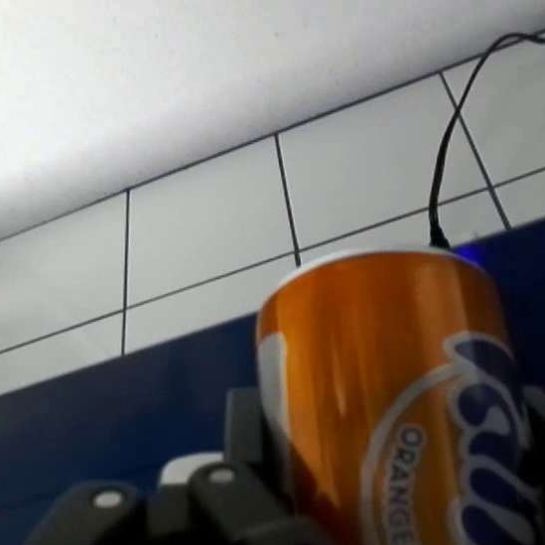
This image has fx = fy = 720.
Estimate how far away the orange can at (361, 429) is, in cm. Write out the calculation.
Physical size: about 4.9 cm
Edges: (276, 443), (521, 404)
Size in pixels = sqrt((521 - 276)^2 + (443 - 404)^2) = 248 px
Distance from the camera = focal length * physical size / size in pixels = 720 * 4.9 / 248 = 14.2 cm
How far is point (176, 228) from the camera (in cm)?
85.4
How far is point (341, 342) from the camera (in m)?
0.14
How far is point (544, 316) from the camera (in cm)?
21.4
